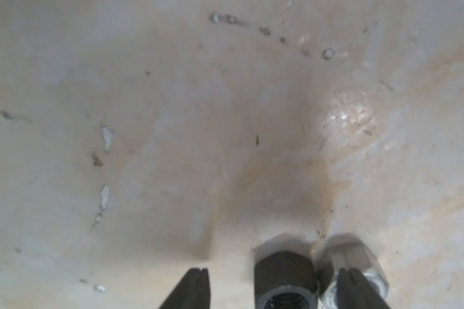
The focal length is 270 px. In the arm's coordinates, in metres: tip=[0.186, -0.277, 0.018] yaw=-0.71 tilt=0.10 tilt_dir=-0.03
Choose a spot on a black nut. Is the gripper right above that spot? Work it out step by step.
Black nut: at (286, 294)
Going straight down, the gripper lands at: (265, 276)
Gap right in the picture ~ 0.008 m
Gap up in the picture ~ -0.011 m
Picture right, in the arm's axes = (cos(yaw), sin(yaw)) = (cos(-0.71), sin(-0.71)) = (0.758, -0.652)
Picture up, in the arm's axes = (-sin(yaw), cos(yaw)) = (0.652, 0.758)
Move = gap right * picture right + gap up * picture up = 0.008 * (0.758, -0.652) + (-0.011) * (0.652, 0.758) = (-0.001, -0.014) m
New position = tip + move = (0.186, -0.277) + (-0.001, -0.014) = (0.185, -0.291) m
Length of the move = sqrt((-0.001)**2 + (-0.014)**2) = 0.014 m
Lined up (within 0.02 m)? 0.014 < 0.02, so yes
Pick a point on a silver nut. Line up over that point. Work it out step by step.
Silver nut: at (359, 256)
Going straight down, the gripper lands at: (265, 276)
Gap right in the picture ~ 0.035 m
Gap up in the picture ~ 0.002 m
Picture right, in the arm's axes = (cos(yaw), sin(yaw)) = (cos(-0.71), sin(-0.71)) = (0.758, -0.652)
Picture up, in the arm's axes = (-sin(yaw), cos(yaw)) = (0.652, 0.758)
Move = gap right * picture right + gap up * picture up = 0.035 * (0.758, -0.652) + 0.002 * (0.652, 0.758) = (0.028, -0.021) m
New position = tip + move = (0.186, -0.277) + (0.028, -0.021) = (0.214, -0.298) m
Length of the move = sqrt(0.028**2 + (-0.021)**2) = 0.035 m
Lined up before moving (within 0.02 m)? 0.035 >= 0.02, so no
